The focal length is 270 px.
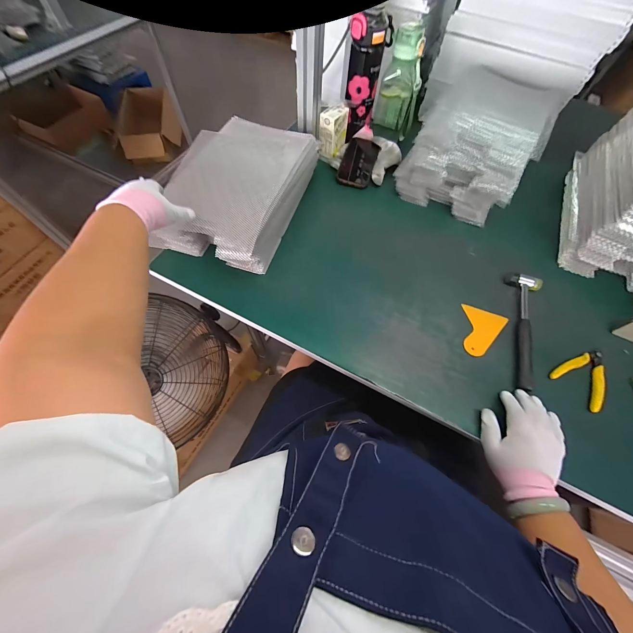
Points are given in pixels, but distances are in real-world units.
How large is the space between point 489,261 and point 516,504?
445 mm

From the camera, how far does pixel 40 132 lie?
1.541 meters

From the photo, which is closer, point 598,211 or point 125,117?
point 598,211

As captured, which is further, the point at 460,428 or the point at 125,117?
the point at 125,117

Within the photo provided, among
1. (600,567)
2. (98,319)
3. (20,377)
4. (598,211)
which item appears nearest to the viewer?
(20,377)

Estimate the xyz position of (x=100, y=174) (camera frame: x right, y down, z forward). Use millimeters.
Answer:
(-1409, -923, 1762)

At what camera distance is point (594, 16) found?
828 mm

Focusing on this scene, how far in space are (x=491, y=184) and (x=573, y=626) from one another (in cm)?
61.3

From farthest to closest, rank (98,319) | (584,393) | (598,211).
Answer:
1. (598,211)
2. (584,393)
3. (98,319)

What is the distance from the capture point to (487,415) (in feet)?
1.369

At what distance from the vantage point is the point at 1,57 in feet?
3.017

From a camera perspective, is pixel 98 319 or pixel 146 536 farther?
pixel 98 319

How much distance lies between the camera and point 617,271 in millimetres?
573

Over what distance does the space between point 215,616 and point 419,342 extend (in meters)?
0.447

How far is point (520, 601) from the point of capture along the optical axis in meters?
0.171

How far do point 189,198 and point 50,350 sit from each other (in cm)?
40.4

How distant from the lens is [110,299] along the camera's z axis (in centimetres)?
26.9

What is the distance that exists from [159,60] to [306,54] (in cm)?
128.2

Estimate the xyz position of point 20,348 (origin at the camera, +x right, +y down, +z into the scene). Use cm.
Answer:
(-22.1, 2.4, 20.2)

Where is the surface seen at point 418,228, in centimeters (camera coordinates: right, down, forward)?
(23.2, -20.0, 61.3)

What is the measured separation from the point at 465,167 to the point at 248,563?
2.282 ft

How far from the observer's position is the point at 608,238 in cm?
49.8

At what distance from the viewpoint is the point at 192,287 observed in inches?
20.45
